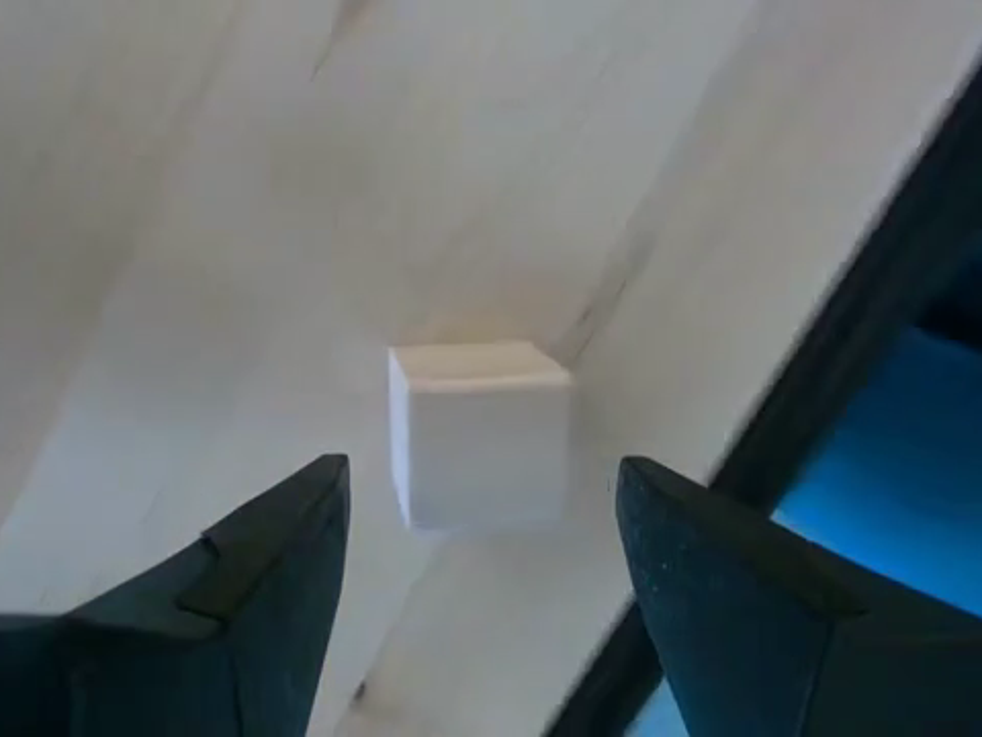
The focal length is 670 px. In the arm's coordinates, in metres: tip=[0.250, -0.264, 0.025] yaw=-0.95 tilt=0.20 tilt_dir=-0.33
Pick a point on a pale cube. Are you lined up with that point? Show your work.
Pale cube: at (479, 435)
Spot straight below the gripper: (483, 470)
Error right in the image ≈ 0.000 m
Error up in the image ≈ 0.006 m
Image right, in the arm's axes = (cos(yaw), sin(yaw)) = (cos(-0.95), sin(-0.95)) = (0.582, -0.813)
Image up, in the arm's axes = (-sin(yaw), cos(yaw)) = (0.813, 0.582)
Move = error right · image right + error up · image up = 0.000 · (0.582, -0.813) + 0.006 · (0.813, 0.582) = (0.005, 0.003) m
Target = tip + move = (0.250, -0.264) + (0.005, 0.003) = (0.255, -0.261) m
Distance to move = √(0.005² + 0.003²) = 0.006 m
Lined up (within 0.02 m)? 0.006 < 0.02, so yes
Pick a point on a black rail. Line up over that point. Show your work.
Black rail: at (798, 389)
Spot straight below the gripper: (483, 470)
Error right in the image ≈ 0.086 m
Error up in the image ≈ 0.002 m
Image right, in the arm's axes = (cos(yaw), sin(yaw)) = (cos(-0.95), sin(-0.95)) = (0.582, -0.813)
Image up, in the arm's axes = (-sin(yaw), cos(yaw)) = (0.813, 0.582)
Move = error right · image right + error up · image up = 0.086 · (0.582, -0.813) + 0.002 · (0.813, 0.582) = (0.052, -0.069) m
Target = tip + move = (0.250, -0.264) + (0.052, -0.069) = (0.302, -0.333) m
Distance to move = √(0.052² + (-0.069)²) = 0.086 m
Lined up before moving (within 0.02 m)? 0.086 ≥ 0.02, so no
